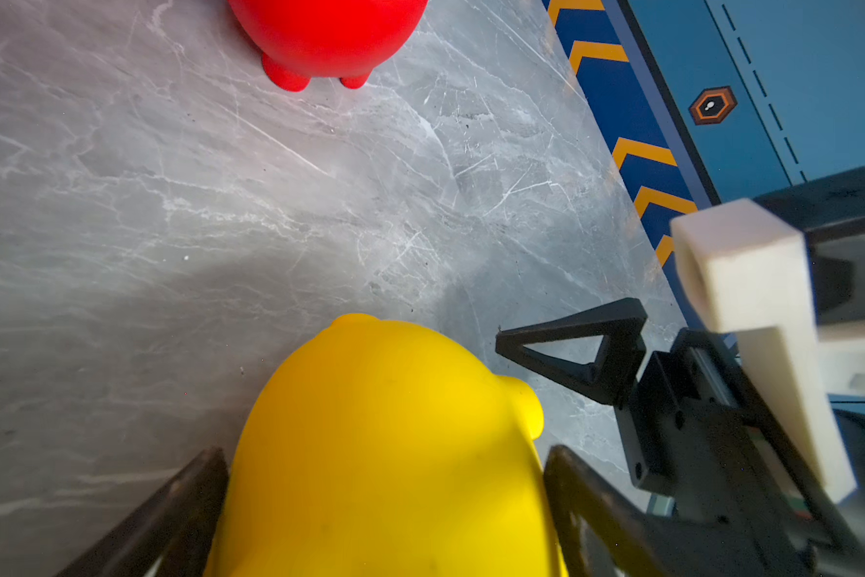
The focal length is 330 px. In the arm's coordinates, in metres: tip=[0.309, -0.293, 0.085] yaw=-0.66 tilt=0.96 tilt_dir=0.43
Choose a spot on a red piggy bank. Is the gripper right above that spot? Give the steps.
Red piggy bank: at (318, 34)
Where the gripper would land: (388, 465)
Gap right in the image ~ -0.027 m
Gap up in the image ~ 0.168 m
Image right, in the arm's axes = (cos(yaw), sin(yaw)) = (cos(-0.66), sin(-0.66)) = (0.790, -0.613)
Image up, in the arm's axes = (-sin(yaw), cos(yaw)) = (0.613, 0.790)
Move = gap right * image right + gap up * image up = -0.027 * (0.790, -0.613) + 0.168 * (0.613, 0.790) = (0.082, 0.149) m
New position = tip + move = (0.309, -0.293) + (0.082, 0.149) = (0.391, -0.144) m
Length of the move = sqrt(0.082**2 + 0.149**2) = 0.170 m
Lined up (within 0.02 m)? 0.170 >= 0.02, so no
